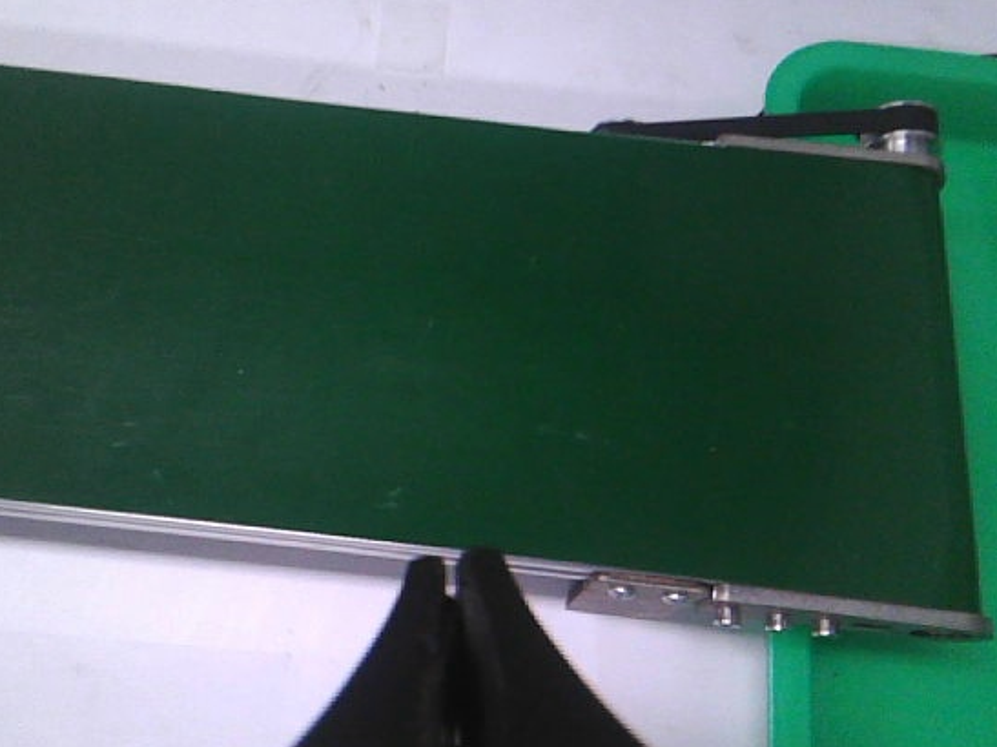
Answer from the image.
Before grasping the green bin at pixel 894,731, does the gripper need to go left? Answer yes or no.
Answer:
no
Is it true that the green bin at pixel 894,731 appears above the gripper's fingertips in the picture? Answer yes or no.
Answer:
no
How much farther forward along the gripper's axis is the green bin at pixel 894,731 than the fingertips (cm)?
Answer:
15.1 cm
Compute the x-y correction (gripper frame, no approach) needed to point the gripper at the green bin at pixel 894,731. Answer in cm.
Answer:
14.7 cm right, 15.0 cm down
